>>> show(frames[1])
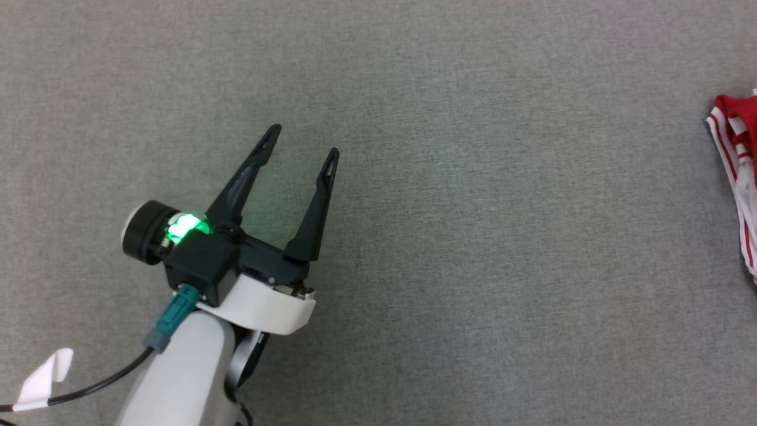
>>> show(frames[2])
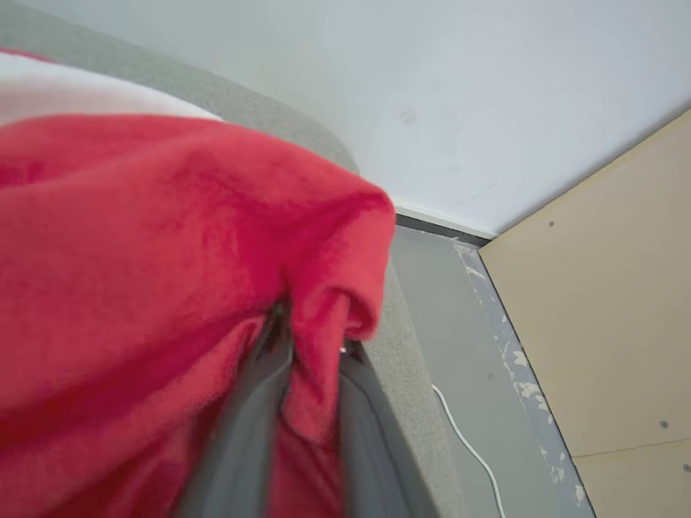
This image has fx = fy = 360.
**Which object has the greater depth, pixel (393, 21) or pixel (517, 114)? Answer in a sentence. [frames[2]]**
It's pixel (517, 114).

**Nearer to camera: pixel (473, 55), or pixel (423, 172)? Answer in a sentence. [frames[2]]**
That would be pixel (473, 55).

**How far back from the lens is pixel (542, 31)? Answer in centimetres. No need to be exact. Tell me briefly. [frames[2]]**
Somewhere near 56 centimeters.

